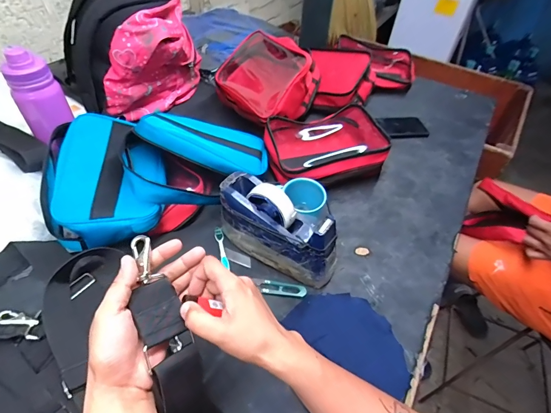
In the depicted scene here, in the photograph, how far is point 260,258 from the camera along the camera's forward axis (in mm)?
547

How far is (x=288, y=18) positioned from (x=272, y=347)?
6.712 ft

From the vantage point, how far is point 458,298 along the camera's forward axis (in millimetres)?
1345

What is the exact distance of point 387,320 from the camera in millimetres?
491

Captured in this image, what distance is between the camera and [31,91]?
57.0 centimetres

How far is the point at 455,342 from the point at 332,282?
1.149m

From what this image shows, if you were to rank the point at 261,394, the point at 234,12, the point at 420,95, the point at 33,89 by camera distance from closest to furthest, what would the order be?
the point at 261,394
the point at 33,89
the point at 420,95
the point at 234,12

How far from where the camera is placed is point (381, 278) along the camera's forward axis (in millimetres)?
548

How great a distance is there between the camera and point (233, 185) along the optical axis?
0.531m

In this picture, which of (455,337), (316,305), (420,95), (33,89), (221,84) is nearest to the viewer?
(316,305)

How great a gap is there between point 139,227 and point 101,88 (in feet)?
1.310

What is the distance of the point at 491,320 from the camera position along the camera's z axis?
4.162 ft

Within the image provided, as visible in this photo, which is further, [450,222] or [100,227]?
[450,222]

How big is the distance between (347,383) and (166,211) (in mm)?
409

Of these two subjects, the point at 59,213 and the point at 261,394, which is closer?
the point at 261,394

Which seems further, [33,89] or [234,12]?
[234,12]

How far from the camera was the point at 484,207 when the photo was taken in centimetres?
101.6

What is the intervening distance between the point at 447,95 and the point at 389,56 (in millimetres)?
213

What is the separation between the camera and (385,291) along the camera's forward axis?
527 millimetres

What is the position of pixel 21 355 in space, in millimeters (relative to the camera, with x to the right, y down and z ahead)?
(-333, 195, 428)

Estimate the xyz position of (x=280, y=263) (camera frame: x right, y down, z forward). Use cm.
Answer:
(0.8, 9.2, 52.9)

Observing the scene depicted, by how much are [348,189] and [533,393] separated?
113.7cm

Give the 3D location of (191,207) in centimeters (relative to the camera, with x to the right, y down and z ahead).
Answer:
(-15.4, 0.3, 59.8)
